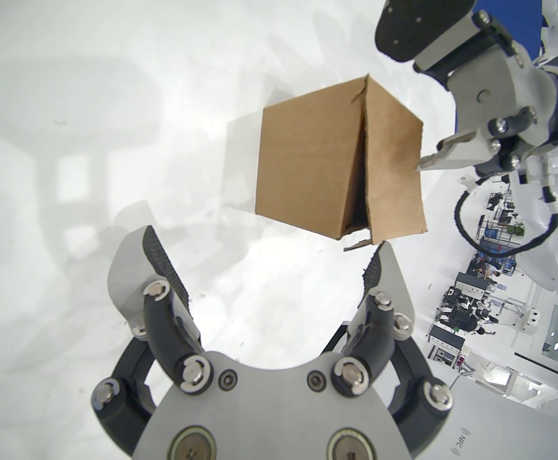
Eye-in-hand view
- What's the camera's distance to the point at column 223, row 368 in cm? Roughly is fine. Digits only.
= 6
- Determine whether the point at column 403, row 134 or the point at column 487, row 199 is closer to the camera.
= point at column 403, row 134
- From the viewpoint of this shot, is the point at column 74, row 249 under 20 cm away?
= Yes
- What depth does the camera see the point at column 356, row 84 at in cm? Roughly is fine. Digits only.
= 10
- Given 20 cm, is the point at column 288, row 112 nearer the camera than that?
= Yes
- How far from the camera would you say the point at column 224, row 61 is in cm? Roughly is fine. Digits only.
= 13
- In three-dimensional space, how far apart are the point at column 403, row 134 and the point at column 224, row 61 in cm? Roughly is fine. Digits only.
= 12
